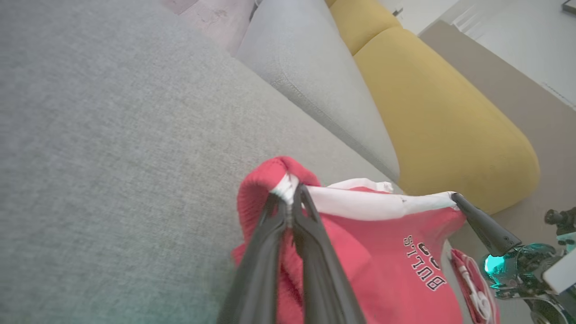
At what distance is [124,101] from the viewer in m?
0.125

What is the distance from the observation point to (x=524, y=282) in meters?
0.222

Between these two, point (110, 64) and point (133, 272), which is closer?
point (133, 272)

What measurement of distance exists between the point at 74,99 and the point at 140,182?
0.054m

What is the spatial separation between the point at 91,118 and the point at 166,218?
64mm

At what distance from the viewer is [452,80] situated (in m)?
0.820

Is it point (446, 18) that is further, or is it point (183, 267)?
point (446, 18)

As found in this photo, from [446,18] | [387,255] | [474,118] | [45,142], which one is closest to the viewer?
[45,142]

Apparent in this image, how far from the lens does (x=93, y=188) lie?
0.094 metres

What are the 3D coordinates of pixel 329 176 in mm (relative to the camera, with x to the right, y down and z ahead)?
(46, 5, 244)

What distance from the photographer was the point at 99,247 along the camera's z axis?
3.39 inches

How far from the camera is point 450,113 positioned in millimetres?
750

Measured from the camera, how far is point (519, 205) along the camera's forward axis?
72.0cm

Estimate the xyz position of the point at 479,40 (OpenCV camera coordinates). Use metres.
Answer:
(1.286, -0.887, 1.407)

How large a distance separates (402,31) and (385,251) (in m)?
1.440

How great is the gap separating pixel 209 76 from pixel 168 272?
0.543 ft

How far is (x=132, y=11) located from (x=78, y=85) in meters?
0.109

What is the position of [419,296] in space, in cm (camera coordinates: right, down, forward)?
(12.6, 11.9, 20.6)

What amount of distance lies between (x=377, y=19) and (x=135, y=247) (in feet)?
6.080

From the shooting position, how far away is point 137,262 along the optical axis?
92 millimetres

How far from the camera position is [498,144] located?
24.07 inches

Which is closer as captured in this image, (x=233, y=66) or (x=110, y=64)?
(x=110, y=64)

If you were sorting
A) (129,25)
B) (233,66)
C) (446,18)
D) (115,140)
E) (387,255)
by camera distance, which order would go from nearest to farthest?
(115,140), (129,25), (387,255), (233,66), (446,18)
